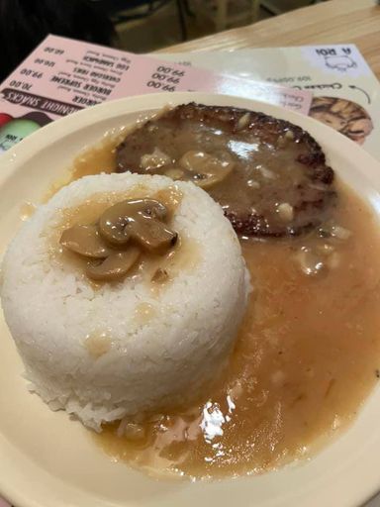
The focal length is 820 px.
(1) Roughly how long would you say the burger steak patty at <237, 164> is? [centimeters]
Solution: 10.9 centimeters
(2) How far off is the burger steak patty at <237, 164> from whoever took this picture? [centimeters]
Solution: 42.2 centimeters
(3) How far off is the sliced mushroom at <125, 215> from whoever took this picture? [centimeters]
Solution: 34.5 centimeters
